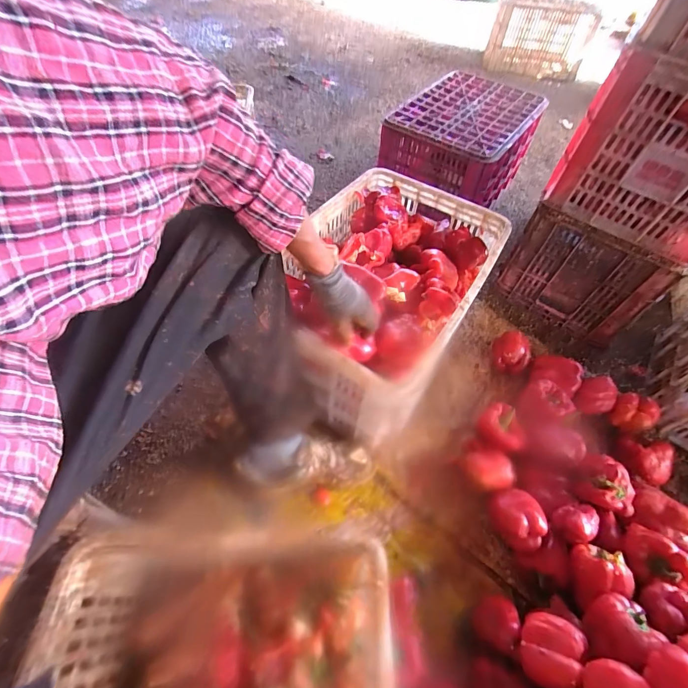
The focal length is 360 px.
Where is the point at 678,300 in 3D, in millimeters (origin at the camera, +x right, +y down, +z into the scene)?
(967, -125, 1022)

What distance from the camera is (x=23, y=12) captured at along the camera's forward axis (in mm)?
169

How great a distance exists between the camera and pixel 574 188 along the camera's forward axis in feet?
2.517

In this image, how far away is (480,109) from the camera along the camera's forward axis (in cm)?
113.5

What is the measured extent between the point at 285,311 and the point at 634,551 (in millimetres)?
670

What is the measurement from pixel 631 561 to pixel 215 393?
805 millimetres

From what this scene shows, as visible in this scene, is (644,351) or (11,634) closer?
(11,634)

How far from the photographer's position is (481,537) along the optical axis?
62.8cm

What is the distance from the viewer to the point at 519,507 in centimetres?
58.9

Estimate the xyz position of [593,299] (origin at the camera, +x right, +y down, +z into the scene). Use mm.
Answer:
(604, -109, 858)

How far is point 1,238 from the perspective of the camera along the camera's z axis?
16.9 cm

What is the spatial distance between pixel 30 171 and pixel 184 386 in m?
0.663

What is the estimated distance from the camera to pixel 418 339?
1.968ft

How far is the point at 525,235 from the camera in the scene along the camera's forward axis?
34.79 inches

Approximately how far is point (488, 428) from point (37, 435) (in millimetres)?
678

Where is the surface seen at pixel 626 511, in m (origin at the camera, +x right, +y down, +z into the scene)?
(0.479, 0.283, 0.593)

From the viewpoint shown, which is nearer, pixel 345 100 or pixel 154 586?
pixel 154 586

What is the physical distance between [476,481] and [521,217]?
38.48 inches

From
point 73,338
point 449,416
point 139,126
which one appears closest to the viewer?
point 139,126

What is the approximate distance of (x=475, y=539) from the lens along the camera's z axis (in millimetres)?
628

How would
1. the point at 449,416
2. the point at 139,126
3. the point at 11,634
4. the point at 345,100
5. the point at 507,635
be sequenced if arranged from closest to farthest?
the point at 139,126 < the point at 11,634 < the point at 507,635 < the point at 449,416 < the point at 345,100

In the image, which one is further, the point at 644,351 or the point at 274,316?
the point at 644,351

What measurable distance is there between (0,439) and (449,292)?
60.2cm
